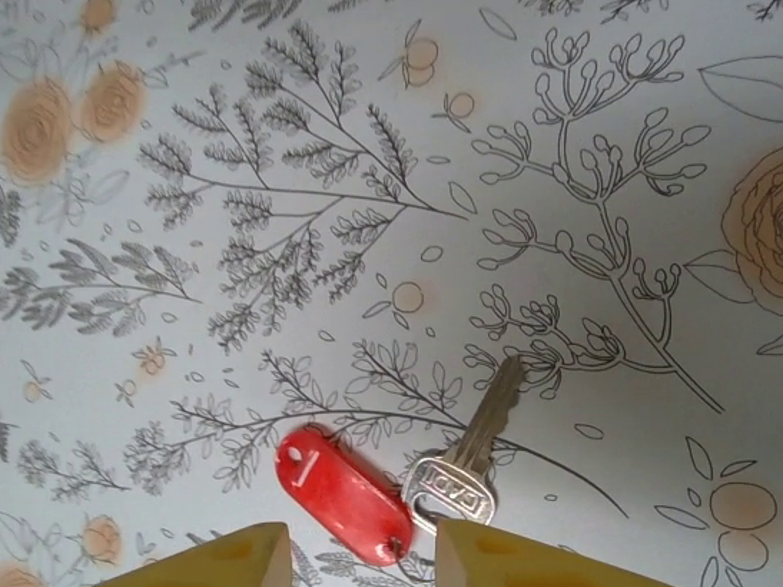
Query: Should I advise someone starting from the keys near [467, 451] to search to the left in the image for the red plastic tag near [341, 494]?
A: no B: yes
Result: B
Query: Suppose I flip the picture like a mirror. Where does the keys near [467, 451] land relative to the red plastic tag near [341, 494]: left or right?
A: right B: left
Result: B
